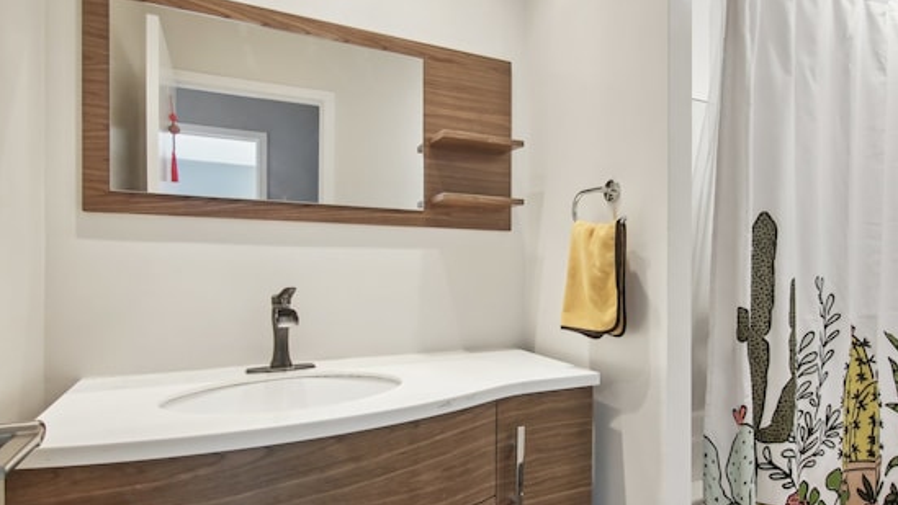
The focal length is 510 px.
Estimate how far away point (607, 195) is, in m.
1.470
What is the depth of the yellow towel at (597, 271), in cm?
140.5
